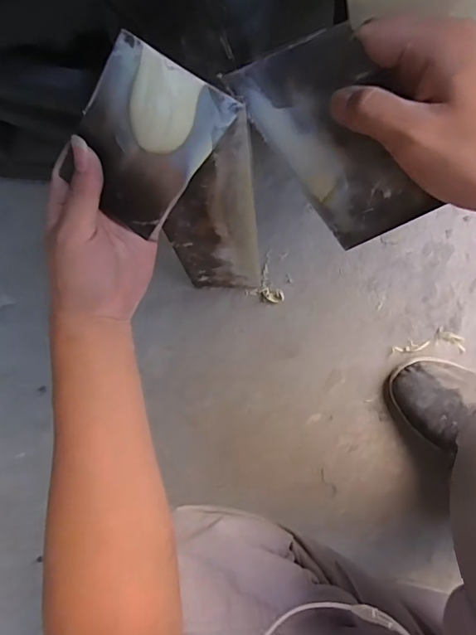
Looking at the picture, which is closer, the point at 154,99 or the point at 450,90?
the point at 450,90

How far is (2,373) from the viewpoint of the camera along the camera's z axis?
0.677 m

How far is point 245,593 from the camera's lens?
352 mm

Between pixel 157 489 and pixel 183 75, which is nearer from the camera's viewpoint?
pixel 183 75

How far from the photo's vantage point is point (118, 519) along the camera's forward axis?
30.5 centimetres

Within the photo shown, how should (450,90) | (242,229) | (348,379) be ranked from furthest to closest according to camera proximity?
(348,379) → (242,229) → (450,90)

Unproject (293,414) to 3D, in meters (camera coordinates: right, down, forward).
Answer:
(0.074, 0.127, 0.614)

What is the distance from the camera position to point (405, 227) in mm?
598

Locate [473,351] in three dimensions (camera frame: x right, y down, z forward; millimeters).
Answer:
(299, 44, 590)

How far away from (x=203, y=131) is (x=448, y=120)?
0.137 m

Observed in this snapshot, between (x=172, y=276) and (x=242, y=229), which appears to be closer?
(x=242, y=229)

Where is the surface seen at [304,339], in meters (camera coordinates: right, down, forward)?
(0.088, 0.029, 0.612)

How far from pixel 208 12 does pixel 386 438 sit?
516mm

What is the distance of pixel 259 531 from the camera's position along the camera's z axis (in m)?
0.380

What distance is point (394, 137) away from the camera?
23.2 centimetres

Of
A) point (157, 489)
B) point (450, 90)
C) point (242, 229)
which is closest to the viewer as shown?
point (450, 90)

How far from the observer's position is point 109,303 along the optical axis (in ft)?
1.083

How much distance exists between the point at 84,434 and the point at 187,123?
211 mm

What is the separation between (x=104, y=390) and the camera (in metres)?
0.326

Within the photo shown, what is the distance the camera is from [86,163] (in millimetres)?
287

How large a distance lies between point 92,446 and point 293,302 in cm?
36.0

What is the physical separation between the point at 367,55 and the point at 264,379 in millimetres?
433

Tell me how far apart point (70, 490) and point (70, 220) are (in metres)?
0.177
